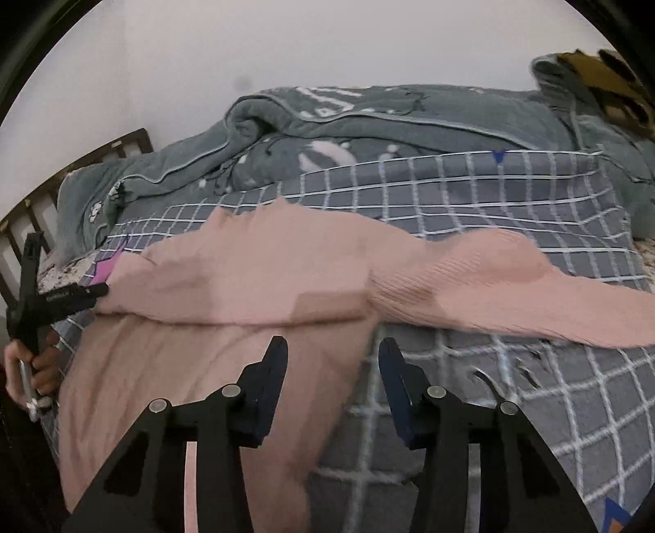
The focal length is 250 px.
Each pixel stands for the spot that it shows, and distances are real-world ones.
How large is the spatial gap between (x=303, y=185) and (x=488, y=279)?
0.307 m

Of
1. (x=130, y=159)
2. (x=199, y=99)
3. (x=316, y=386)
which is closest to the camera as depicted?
(x=316, y=386)

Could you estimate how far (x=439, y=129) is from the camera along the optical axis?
11.90 inches

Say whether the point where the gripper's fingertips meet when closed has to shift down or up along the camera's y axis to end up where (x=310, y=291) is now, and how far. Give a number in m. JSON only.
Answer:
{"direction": "up", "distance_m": 0.027}

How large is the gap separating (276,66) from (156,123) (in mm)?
676

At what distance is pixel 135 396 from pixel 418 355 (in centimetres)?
21.1

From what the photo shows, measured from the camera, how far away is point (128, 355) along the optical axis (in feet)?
0.558

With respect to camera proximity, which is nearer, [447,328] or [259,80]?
[447,328]

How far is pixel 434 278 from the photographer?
0.181 m

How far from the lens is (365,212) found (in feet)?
1.042

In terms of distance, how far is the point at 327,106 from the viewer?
0.438m

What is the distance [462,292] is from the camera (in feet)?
0.541

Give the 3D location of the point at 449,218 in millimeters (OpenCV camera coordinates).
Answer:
(139, -72, 270)

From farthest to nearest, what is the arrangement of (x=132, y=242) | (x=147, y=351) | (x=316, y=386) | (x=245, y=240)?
(x=132, y=242), (x=245, y=240), (x=147, y=351), (x=316, y=386)

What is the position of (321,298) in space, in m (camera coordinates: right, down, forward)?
(-0.008, 0.015, 0.195)

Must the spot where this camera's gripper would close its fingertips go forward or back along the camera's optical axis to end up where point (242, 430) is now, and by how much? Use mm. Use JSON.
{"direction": "back", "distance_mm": 67}

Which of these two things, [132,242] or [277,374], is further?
[132,242]

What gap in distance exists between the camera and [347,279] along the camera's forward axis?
212mm

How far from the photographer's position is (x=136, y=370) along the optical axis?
0.511 ft

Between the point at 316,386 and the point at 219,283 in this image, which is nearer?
the point at 316,386

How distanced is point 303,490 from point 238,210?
1.340ft

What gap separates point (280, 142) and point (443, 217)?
11.90 inches

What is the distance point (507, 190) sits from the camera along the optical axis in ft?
0.873

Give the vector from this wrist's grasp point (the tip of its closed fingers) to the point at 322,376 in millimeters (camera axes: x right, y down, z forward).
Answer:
(-7, 21, 14)

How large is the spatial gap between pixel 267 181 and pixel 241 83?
594 mm

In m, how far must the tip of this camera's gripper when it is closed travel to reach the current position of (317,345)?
0.036

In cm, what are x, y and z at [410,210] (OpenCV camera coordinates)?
(9.9, -8.7, 30.0)
